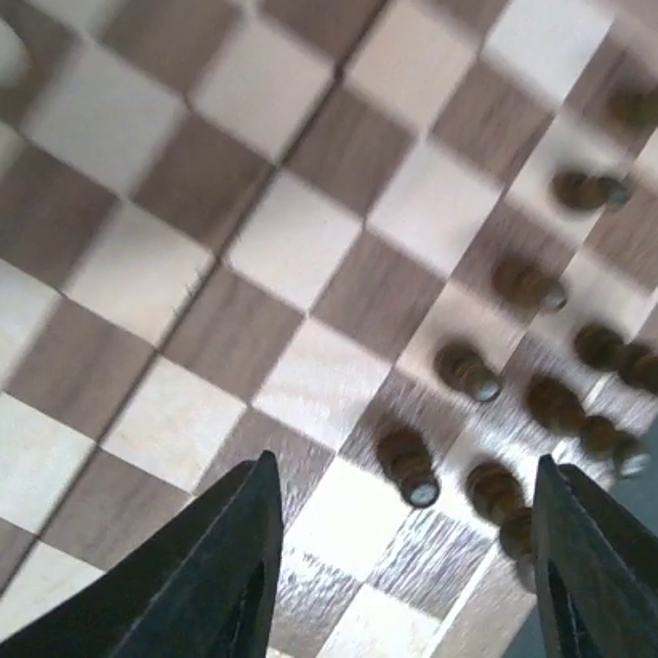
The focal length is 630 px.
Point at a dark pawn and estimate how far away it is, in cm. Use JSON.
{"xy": [405, 458], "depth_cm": 17.7}
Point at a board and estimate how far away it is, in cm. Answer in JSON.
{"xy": [202, 245], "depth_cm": 17.2}
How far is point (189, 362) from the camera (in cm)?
17.5
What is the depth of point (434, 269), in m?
0.186
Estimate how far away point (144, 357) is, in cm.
17.2
